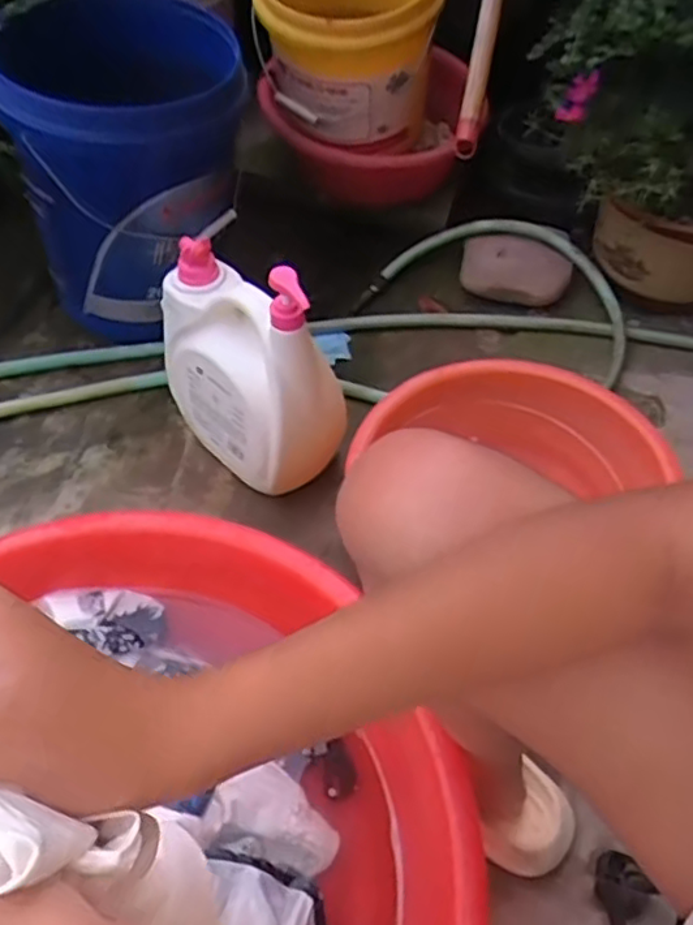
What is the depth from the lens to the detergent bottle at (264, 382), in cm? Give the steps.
Edge pixels: (198, 238), (292, 491)
Physical size across the view ≈ 32.3 cm
Apparent size = √((292 − 198)² + (491 − 238)²) = 270 px
Focal length ≈ 730 px
Distance from the camera = focal length × physical size ÷ apparent size = 730 × 32.3 ÷ 270 = 87.3 cm
